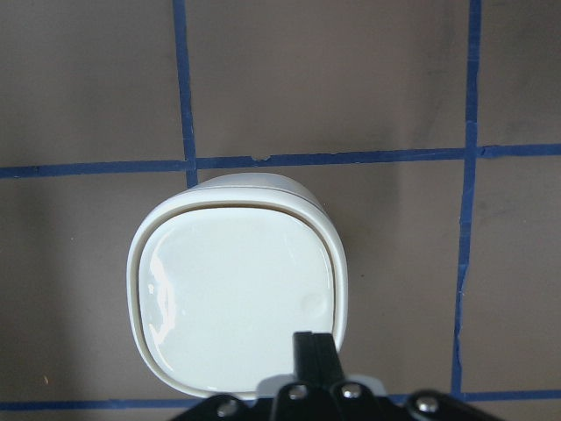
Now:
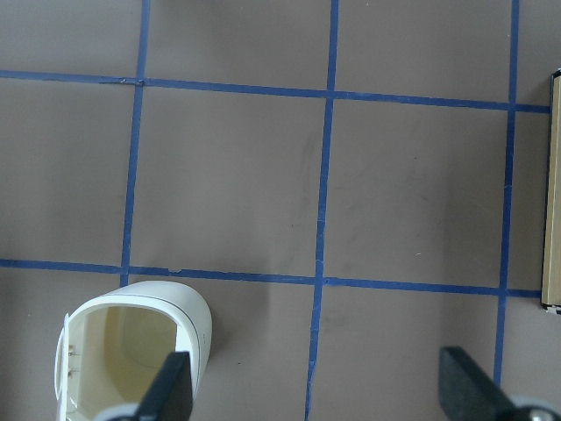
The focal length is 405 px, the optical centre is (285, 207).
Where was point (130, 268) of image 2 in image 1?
[198, 161]
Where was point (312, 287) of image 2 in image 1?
[461, 162]
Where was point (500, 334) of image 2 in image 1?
out of view
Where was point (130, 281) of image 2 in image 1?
[201, 179]
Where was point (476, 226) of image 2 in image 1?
out of view
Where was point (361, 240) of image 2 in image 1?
[535, 85]
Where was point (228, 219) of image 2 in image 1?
[331, 73]
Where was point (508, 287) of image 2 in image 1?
out of view
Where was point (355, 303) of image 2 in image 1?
[524, 179]
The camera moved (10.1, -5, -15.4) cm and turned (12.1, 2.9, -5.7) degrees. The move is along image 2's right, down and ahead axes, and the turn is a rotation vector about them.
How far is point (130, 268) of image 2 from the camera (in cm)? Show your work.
In image 1: (198, 161)
Lens distortion: small
With the camera's turn undone = (198, 161) rotated by (-12.1, -2.9, 5.7) degrees = (177, 237)
Parallax in x = 177 - 130 = 47 px
Pixels from centre = 177 - 285 = -108 px
Depth = (focal length * move right - pixels from centre * move ahead) / parallax = (405 * 10.1 - (-108) * (-15.4)) / 47 = (4090.5 - 1663.2) / 47 = 2427.3 / 47 = 51.6 cm
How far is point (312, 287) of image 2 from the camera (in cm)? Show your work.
In image 1: (461, 162)
Lens distortion: small
With the camera's turn undone = (461, 162) rotated by (-12.1, -2.9, 5.7) degrees = (437, 264)
Parallax in x = 437 - 312 = 125 px
Pixels from centre = 437 - 285 = 152 px
Depth = (focal length * move right - pixels from centre * move ahead) / parallax = (405 * 10.1 - 152 * (-15.4)) / 125 = (4090.5 - (-2340.8)) / 125 = 6431.3 / 125 = 51.5 cm
